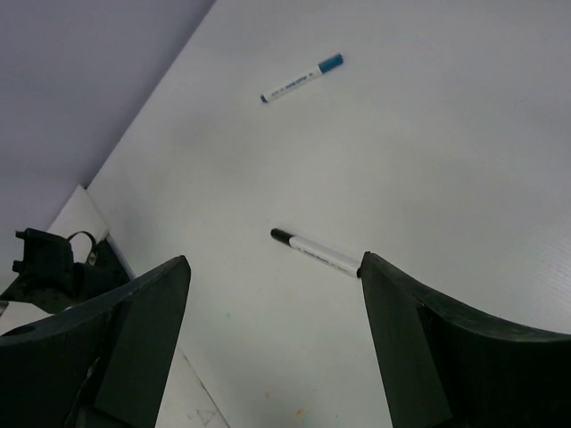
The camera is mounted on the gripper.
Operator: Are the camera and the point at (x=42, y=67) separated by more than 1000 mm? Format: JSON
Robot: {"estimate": false}
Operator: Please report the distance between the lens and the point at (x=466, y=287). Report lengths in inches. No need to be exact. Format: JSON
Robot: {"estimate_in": 11}
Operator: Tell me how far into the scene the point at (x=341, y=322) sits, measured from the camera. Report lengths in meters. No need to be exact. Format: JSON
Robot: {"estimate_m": 0.33}
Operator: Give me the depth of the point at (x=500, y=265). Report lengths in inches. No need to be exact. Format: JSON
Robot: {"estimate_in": 11}
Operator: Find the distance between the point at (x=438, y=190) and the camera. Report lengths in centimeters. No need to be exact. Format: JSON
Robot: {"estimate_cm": 33}
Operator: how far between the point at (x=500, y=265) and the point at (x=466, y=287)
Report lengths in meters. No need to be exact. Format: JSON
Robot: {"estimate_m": 0.03}
